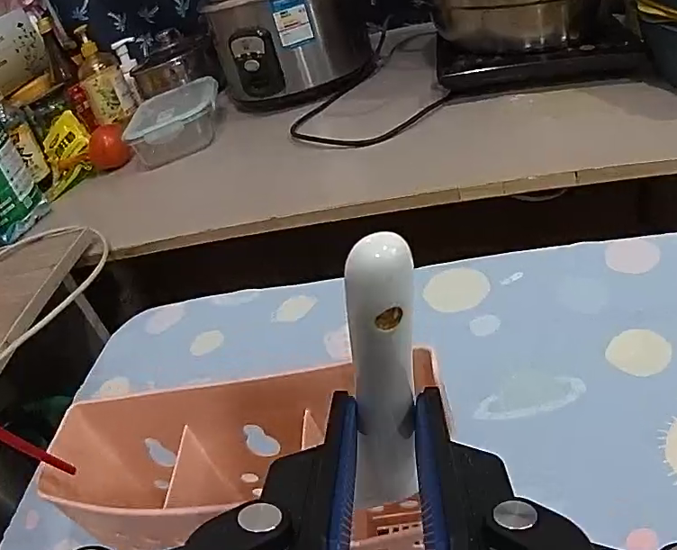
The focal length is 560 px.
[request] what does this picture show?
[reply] A gripper holding a white handle over a pink divided basket, with a cluttered kitchen counter behind.
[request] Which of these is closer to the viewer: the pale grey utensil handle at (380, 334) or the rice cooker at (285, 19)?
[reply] The pale grey utensil handle is closer to the camera.
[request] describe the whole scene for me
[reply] A gripper is holding a white handle with a gold-rimmed hole above a pink divided basket, which sits on a light blue tablecloth with a planet pattern. Behind it is a kitchen counter with a silver and black electric cooker, a clear lidded container, a round red item and some bottles. A metal pot sits on a black cooktop at the back right.
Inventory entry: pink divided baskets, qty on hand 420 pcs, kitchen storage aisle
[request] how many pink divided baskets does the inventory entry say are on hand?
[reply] The entry lists 420 pcs on hand.
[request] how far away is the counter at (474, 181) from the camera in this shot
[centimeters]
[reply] I'd estimate 52.3 cm.
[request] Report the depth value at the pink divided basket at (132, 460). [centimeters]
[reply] Its depth is about 27.4 cm.
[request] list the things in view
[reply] Gripper, white handle, pink basket, blue patterned tablecloth, electric cooker, clear container, bottles, round red item, metal pot and black cooktop.
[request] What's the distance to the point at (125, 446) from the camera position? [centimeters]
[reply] It's roughly 27.0 cm from the lens.
